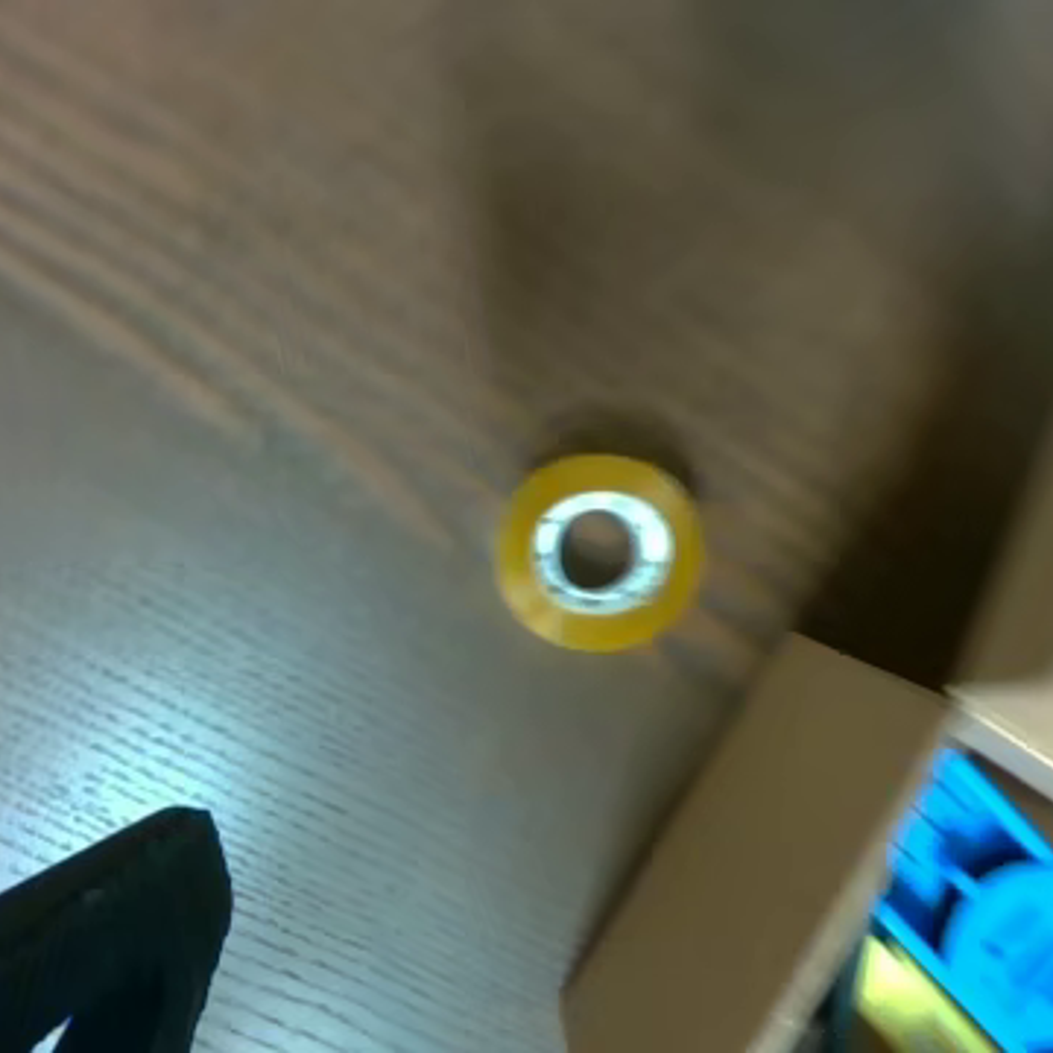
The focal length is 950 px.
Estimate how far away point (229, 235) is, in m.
0.245
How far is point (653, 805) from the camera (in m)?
0.287
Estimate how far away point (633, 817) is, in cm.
28.6
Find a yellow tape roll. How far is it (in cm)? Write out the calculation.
Location: (609, 615)
Opposite edges: (498, 552), (703, 552)
Size in the image = 703 - 498 = 205 px
Real size ≈ 5.9 cm
Distance = focal length · real size / size in the image = 950 · 5.9 / 205 = 27.3 cm
